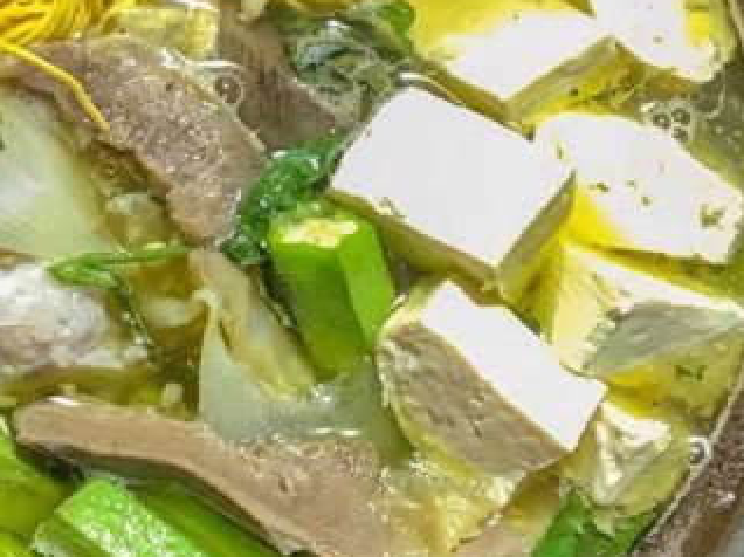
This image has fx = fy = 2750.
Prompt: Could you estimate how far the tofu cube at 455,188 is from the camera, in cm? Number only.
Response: 55

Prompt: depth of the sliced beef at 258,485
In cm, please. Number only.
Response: 55

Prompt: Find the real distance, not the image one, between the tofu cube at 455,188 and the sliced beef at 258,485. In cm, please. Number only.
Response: 7

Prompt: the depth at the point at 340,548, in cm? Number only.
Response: 55

